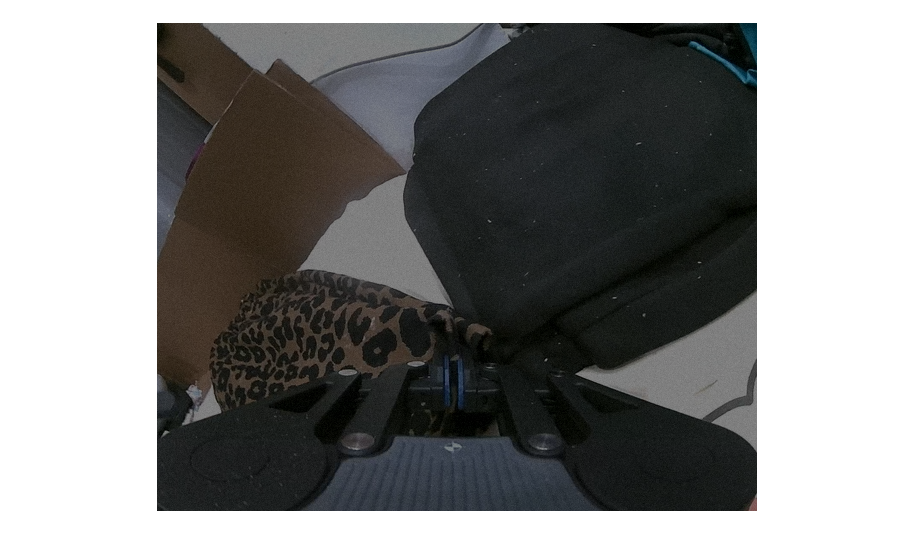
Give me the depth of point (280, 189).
310 mm

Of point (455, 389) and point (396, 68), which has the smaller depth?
point (455, 389)

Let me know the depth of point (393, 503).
39 mm

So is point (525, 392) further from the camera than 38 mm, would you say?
yes

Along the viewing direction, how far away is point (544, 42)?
211 mm

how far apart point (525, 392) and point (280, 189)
342 mm

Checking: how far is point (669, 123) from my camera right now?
111 mm

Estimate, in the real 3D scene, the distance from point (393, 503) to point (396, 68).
341 mm

